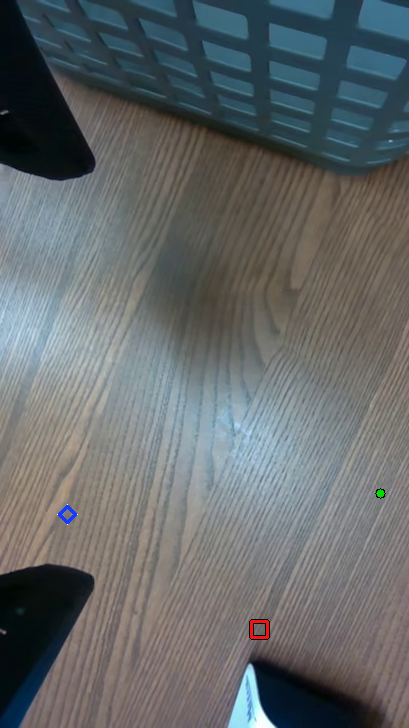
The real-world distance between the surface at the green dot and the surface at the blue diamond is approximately 28.0 cm.
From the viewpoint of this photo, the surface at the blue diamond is 34.7 cm away.
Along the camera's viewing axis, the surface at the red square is 32.5 cm out.
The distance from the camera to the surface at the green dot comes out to 30.3 cm.
